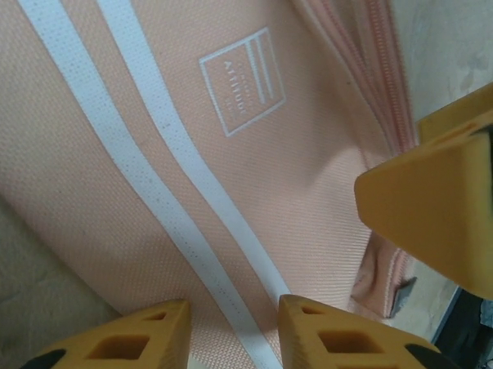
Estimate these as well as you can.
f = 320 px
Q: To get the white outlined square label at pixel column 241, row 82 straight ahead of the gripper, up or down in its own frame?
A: up
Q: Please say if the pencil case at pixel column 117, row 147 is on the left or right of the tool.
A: left
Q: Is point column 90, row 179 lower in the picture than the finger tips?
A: No
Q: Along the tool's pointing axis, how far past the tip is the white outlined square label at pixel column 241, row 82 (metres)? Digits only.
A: 0.03
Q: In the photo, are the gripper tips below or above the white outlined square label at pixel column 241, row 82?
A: Below
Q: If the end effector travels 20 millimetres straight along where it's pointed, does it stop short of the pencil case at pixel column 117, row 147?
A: No
